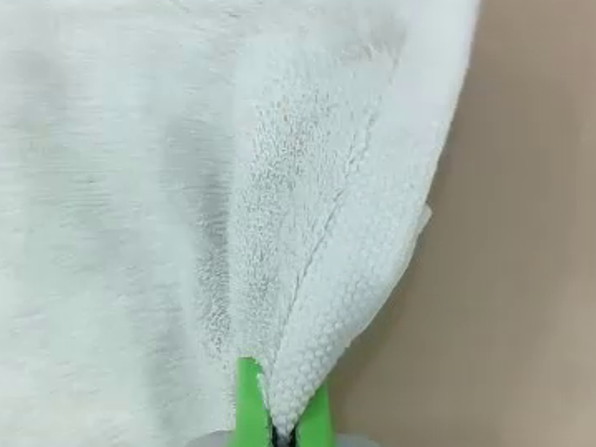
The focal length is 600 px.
What depth does the camera see the point at (x=311, y=181) at? Roughly is fine.
137 millimetres, roughly.
What's the z-distance of the table @ (x=561, y=294) from the camera? Roughly is fine.
It's about 194 millimetres away.
camera to the point at (x=429, y=424) distance pls
Roughly is fine.
About 206 millimetres.
